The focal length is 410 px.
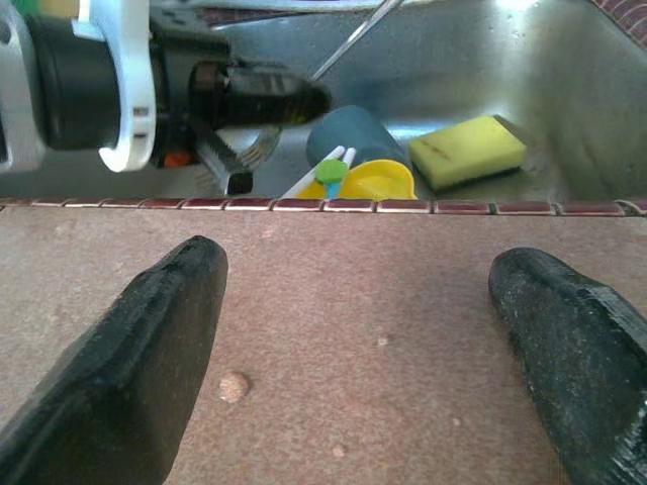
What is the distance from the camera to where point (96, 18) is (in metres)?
0.144

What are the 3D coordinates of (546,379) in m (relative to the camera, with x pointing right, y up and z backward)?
(0.044, -0.029, -0.081)

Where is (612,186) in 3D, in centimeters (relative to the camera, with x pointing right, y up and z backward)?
(18.4, 3.2, -25.9)

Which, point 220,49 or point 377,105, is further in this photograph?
point 377,105

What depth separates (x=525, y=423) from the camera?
8.2 centimetres

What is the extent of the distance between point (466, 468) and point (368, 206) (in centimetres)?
8.7

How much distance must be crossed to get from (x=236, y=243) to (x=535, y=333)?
0.093 meters

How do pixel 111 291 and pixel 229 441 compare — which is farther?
pixel 111 291

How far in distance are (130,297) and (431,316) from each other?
71 mm

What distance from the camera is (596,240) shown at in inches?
4.53

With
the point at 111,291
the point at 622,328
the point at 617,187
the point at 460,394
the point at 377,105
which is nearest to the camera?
the point at 622,328

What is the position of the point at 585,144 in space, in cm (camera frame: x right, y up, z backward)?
(19.1, 6.7, -29.7)

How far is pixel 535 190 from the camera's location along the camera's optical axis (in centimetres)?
36.7

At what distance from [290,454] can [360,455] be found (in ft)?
0.048

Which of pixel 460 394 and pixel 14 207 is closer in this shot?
pixel 460 394

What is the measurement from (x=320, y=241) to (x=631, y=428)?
0.090 meters

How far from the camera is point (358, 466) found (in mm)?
80

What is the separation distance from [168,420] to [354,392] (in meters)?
0.042

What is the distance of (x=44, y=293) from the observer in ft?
0.442

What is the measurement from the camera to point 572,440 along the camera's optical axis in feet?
0.238

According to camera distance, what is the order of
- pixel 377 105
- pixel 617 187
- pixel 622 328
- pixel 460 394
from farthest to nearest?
pixel 377 105
pixel 617 187
pixel 460 394
pixel 622 328

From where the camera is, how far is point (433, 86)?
0.423 meters

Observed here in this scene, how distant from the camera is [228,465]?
0.085 m
